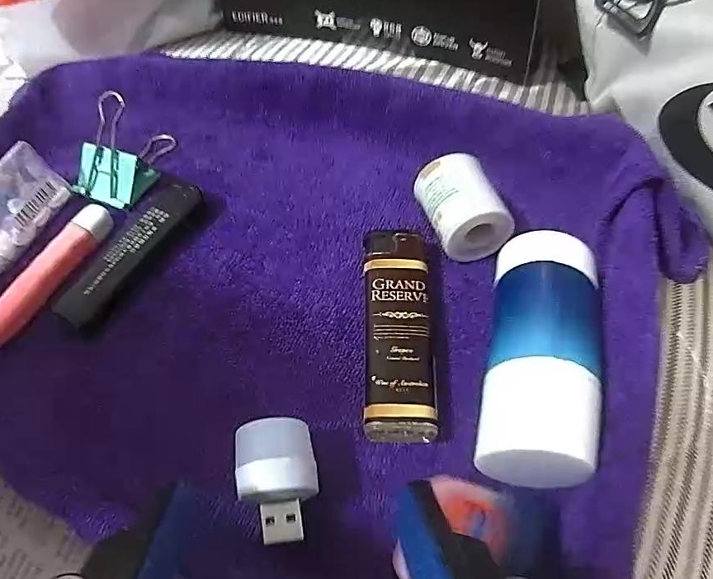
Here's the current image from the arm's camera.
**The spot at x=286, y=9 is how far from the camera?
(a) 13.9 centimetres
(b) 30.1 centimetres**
b

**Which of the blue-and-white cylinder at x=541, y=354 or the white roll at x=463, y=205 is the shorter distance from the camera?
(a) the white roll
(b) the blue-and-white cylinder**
b

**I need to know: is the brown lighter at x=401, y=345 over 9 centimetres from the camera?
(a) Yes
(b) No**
a

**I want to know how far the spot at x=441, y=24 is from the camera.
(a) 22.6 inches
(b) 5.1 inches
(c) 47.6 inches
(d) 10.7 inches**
d

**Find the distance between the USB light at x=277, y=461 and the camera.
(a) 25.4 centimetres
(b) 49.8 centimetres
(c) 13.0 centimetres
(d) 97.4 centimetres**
c

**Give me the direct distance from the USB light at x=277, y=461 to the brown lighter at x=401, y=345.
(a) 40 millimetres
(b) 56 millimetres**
b

